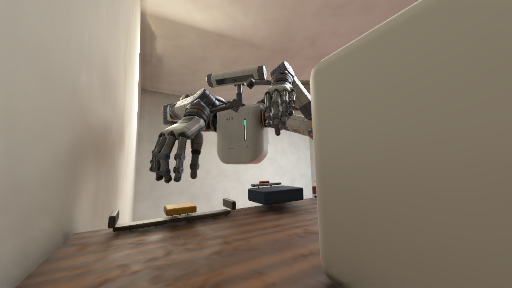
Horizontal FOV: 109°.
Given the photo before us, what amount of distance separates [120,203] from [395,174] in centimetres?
137.1

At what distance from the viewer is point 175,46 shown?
2.709 m

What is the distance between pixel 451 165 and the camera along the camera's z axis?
0.328ft

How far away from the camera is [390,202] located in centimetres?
12.3

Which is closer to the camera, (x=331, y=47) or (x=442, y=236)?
(x=442, y=236)

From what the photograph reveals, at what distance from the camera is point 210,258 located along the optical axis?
8.90 inches

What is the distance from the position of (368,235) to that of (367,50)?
0.138 metres

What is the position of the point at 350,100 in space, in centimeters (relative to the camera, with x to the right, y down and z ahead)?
(7.7, -3.5, 15.1)

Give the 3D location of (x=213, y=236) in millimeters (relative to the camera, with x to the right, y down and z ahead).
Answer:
(-69, 150, 300)

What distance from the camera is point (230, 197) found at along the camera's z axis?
15.953ft

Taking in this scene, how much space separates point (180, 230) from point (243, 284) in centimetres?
20.2

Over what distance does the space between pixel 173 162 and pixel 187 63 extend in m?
2.225

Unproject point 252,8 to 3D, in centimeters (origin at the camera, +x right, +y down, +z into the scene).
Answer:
(-4.0, -153.0, 209.1)

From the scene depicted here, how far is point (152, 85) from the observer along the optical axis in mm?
3943

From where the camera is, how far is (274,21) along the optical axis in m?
2.283

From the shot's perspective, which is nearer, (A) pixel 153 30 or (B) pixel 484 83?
(B) pixel 484 83

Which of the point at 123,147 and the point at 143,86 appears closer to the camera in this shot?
the point at 123,147

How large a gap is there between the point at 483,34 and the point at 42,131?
375mm

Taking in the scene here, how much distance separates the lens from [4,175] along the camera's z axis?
15.5cm

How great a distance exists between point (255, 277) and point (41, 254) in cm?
26.0

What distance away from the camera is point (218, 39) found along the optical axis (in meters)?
2.581

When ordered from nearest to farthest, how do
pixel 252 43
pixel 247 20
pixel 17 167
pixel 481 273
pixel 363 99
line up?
pixel 481 273 → pixel 363 99 → pixel 17 167 → pixel 247 20 → pixel 252 43

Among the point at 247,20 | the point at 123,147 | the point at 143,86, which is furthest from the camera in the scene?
the point at 143,86
